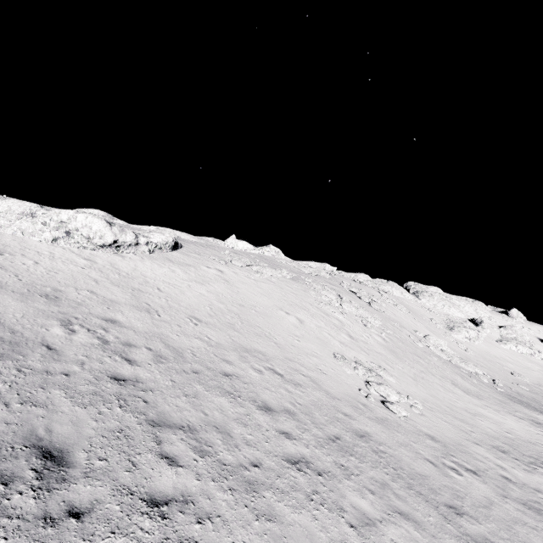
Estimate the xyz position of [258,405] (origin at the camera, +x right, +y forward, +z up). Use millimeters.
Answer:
(-489, 10086, -4964)

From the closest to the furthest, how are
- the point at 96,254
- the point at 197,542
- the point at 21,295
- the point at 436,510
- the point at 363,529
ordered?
the point at 197,542 < the point at 363,529 < the point at 436,510 < the point at 21,295 < the point at 96,254

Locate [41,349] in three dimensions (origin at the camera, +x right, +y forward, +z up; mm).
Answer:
(-7019, 8273, -2366)

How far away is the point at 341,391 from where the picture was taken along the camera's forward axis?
1390 cm

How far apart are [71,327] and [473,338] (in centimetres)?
5941

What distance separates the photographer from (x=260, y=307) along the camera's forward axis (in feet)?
67.8

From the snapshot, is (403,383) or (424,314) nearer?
(403,383)

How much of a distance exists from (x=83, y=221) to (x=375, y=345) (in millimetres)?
24081

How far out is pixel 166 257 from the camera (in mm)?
24078

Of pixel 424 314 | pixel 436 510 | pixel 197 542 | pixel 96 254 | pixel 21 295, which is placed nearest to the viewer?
pixel 197 542

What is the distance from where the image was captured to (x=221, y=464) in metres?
6.86

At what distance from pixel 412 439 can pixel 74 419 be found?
1310cm

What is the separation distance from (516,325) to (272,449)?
281ft

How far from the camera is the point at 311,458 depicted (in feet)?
28.0

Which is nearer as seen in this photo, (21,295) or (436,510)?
(436,510)

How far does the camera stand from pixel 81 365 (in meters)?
8.31

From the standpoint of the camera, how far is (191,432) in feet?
24.7

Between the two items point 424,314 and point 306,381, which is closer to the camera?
point 306,381

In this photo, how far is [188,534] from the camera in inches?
196

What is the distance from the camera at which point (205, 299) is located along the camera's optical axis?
18.7m

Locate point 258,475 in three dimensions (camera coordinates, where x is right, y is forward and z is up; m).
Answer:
(-0.34, 7.02, -5.28)

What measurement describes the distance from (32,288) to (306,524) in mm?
13556

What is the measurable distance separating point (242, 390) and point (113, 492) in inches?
226
